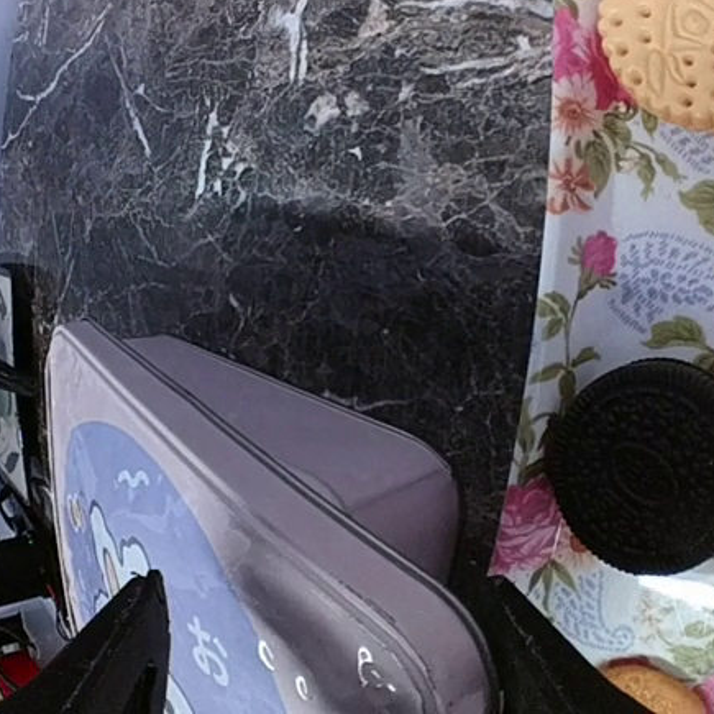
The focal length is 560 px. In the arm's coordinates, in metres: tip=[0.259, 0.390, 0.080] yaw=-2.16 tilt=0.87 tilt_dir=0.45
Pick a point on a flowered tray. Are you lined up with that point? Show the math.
Flowered tray: pixel (701, 250)
Where the gripper would land, going straight down: (318, 606)
Gap right in the image ≈ 0.050 m
Gap up in the image ≈ 0.066 m
Image right, in the arm's axes = (cos(yaw), sin(yaw)) = (cos(-2.16), sin(-2.16)) = (-0.556, -0.831)
Image up, in the arm's axes = (-sin(yaw), cos(yaw)) = (0.831, -0.556)
Move = gap right * image right + gap up * image up = 0.050 * (-0.556, -0.831) + 0.066 * (0.831, -0.556) = (0.027, -0.078) m
Goal = tip + move = (0.259, 0.390) + (0.027, -0.078) = (0.286, 0.312) m
Distance to move = sqrt(0.027^2 + (-0.078)^2) = 0.083 m
Lined up (within 0.02 m)? 0.083 >= 0.02, so no
